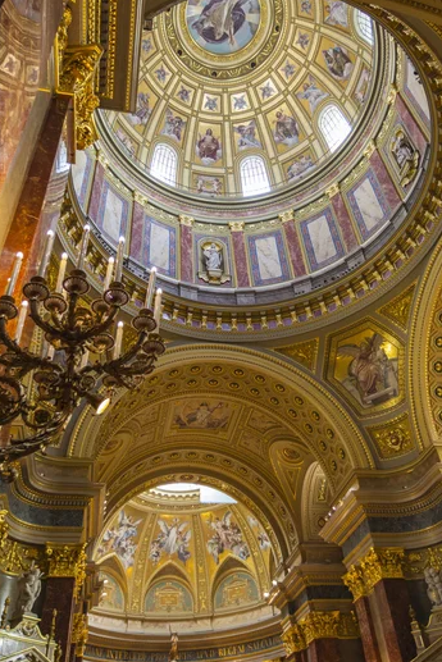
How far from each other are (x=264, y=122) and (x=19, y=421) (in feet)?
49.2

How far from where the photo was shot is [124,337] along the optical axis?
44.5ft

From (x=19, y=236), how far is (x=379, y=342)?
10.9 metres

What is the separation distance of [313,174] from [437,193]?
5561mm

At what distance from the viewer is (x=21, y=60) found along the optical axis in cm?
396

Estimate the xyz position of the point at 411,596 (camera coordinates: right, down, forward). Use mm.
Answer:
(4102, 5691, 11830)

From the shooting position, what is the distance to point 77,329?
4.56 metres

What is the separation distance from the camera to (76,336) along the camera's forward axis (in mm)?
4459

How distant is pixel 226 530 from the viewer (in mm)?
25925

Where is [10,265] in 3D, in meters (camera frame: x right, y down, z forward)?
(-1.87, -0.58, 4.83)

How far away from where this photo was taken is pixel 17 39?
12.2 ft

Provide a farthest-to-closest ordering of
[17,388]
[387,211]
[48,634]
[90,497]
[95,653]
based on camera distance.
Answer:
[95,653] → [387,211] → [90,497] → [48,634] → [17,388]

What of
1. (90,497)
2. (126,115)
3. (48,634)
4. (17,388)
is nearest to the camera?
(17,388)

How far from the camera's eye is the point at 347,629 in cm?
1482

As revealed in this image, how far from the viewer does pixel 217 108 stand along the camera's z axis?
742 inches

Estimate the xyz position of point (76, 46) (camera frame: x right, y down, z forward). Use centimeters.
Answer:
(-151, -296, 556)

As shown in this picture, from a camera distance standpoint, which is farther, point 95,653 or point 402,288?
point 95,653

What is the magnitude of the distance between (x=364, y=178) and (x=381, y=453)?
7493 mm

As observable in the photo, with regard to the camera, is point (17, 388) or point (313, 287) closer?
point (17, 388)

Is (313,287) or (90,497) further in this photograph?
(313,287)

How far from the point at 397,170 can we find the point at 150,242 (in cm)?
694

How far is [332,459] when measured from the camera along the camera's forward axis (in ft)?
49.3

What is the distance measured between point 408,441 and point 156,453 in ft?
26.9
